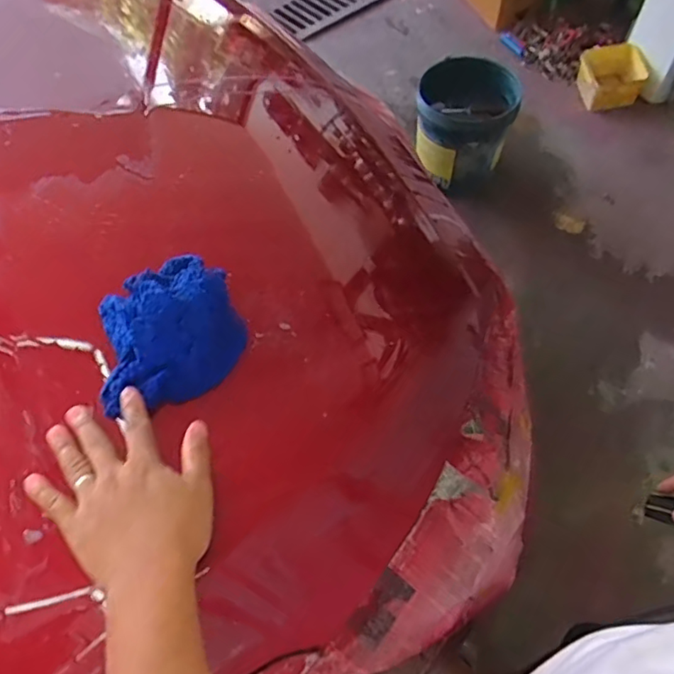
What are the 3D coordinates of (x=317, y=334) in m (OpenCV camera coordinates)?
(-0.022, -0.003, 0.621)

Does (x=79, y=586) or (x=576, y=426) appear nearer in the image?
(x=79, y=586)

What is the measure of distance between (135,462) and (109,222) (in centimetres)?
32.1

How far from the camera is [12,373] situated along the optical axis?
0.52 m

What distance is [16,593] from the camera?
0.43 meters

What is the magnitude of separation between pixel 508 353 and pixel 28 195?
2.045ft

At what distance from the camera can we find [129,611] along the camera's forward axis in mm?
367

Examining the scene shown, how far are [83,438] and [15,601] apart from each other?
0.13 m

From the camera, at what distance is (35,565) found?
44.1 cm

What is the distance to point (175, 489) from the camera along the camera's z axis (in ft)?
1.47

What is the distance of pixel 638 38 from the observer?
81.48 inches

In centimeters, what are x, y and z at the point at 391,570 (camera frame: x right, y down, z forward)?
(5.3, 22.6, 54.4)

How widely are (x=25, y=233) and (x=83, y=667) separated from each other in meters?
0.45

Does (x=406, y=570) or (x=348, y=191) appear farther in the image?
(x=348, y=191)

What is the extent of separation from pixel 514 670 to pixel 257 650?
95.4 centimetres

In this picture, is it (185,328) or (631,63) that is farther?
(631,63)

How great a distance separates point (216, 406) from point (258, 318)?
0.11 metres

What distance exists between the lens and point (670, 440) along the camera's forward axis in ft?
5.02

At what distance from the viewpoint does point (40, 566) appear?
0.44 m

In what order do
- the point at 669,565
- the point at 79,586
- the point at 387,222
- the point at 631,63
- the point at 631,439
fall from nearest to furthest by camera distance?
the point at 79,586 < the point at 387,222 < the point at 669,565 < the point at 631,439 < the point at 631,63

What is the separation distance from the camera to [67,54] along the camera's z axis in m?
0.83

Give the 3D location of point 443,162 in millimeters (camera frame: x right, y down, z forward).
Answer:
(337, -552, 1808)

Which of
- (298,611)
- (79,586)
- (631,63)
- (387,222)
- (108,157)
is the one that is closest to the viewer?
(79,586)
